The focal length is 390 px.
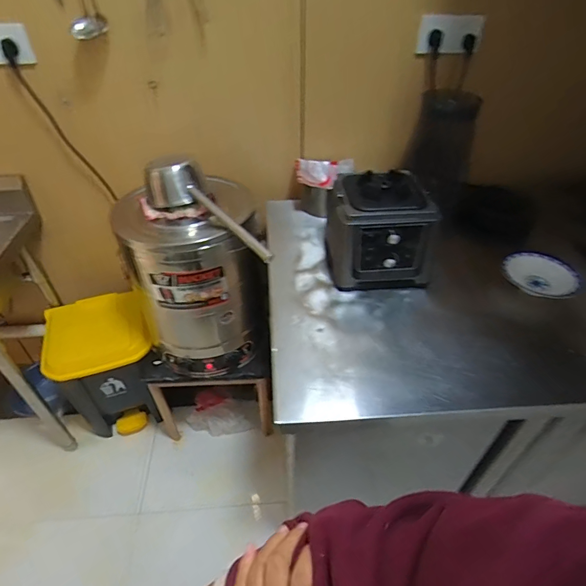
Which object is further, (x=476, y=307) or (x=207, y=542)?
(x=207, y=542)

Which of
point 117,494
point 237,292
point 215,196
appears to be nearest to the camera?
point 215,196

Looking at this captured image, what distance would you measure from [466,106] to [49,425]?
5.148 feet

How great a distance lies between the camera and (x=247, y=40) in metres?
1.068

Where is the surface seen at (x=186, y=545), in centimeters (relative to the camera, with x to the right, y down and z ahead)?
(-33.1, 78.7, 123.2)

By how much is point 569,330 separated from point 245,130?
3.344 ft

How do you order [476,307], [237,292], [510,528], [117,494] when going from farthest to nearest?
[117,494]
[237,292]
[476,307]
[510,528]

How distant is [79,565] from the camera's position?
1.146 meters

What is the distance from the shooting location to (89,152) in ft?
3.860

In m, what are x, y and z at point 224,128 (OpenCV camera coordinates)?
(-0.210, -0.504, 1.206)

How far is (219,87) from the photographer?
1139 mm

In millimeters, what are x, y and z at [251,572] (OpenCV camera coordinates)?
(-33, 218, 308)

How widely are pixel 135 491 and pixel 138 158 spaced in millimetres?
1074

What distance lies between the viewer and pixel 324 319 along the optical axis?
887 millimetres

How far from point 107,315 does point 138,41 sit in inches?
31.85

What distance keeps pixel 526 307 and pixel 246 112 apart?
929 millimetres

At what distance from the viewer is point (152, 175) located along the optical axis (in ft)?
3.257

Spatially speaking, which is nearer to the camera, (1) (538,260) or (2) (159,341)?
(1) (538,260)

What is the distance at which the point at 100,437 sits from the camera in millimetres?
1450

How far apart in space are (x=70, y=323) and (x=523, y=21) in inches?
56.70

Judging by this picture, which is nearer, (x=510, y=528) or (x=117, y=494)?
(x=510, y=528)

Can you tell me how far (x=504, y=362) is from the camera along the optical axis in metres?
0.794

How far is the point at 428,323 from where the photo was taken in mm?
870
